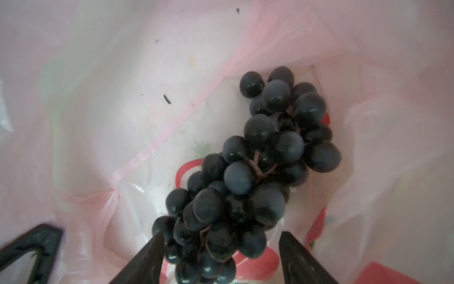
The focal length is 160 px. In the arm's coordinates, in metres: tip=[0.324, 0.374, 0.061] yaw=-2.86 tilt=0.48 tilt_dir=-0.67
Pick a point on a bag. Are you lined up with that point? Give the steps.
Bag: pixel (98, 143)
Going straight down, the gripper lands at: (220, 241)
Error right in the picture ≈ -0.157 m
Error up in the picture ≈ 0.052 m
Picture right, in the arm's axes = (cos(yaw), sin(yaw)) = (cos(-2.86), sin(-2.86)) = (-0.961, -0.278)
Picture up, in the arm's axes = (-sin(yaw), cos(yaw)) = (0.278, -0.961)
Move = error right × picture right + error up × picture up = -0.157 × (-0.961, -0.278) + 0.052 × (0.278, -0.961) = (0.165, -0.006) m
Target = tip + move = (0.324, 0.374) + (0.165, -0.006) = (0.489, 0.368) m
Distance to move = √(0.165² + (-0.006)²) = 0.165 m
Lined up (within 0.02 m)? 0.165 ≥ 0.02, so no
